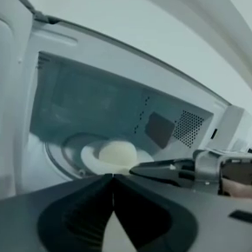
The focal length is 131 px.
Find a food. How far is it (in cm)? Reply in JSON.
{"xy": [118, 153], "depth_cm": 24.7}
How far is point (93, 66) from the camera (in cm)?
12.7
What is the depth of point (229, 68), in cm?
65.0
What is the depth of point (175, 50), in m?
0.508
